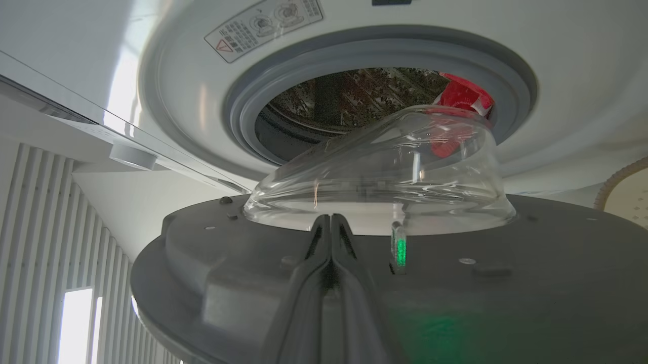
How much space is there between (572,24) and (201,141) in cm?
27.3

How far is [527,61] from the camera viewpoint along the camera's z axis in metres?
0.13

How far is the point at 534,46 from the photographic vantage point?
0.397ft

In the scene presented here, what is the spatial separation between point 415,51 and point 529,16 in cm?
4.9

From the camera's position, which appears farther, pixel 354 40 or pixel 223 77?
pixel 223 77

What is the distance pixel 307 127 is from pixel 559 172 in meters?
0.38

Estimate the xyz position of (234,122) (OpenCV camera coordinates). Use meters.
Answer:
(-0.071, -0.049, 0.207)

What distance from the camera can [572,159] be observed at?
0.962 feet

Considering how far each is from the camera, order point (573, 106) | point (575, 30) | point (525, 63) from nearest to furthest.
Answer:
point (575, 30) → point (525, 63) → point (573, 106)

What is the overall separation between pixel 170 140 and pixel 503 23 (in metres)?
0.26

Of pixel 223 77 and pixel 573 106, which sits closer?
pixel 223 77

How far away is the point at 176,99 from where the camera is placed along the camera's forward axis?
169 millimetres

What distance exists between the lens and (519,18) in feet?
0.34

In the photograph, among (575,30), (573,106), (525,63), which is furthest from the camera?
(573,106)

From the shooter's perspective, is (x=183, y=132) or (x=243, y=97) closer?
(x=243, y=97)

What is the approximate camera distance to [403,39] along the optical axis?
12.0 centimetres

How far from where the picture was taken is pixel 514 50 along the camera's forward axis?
0.12 m

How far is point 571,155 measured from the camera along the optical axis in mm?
282

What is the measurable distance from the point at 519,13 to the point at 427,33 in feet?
0.12

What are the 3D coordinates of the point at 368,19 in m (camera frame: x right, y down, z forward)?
(0.021, -0.070, 0.107)

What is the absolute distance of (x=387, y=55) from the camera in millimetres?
131

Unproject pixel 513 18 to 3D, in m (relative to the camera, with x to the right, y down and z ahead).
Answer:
(0.085, -0.071, 0.104)
